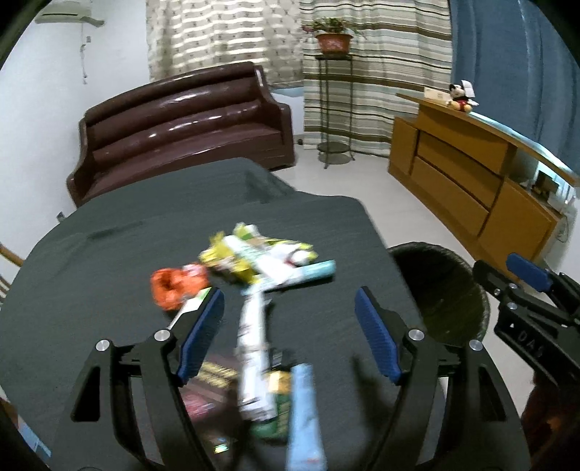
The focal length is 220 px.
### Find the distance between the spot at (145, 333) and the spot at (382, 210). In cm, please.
134

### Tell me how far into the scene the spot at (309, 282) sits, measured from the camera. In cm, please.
21

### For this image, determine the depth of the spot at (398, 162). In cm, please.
147

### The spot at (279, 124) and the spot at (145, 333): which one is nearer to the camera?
spot at (145, 333)

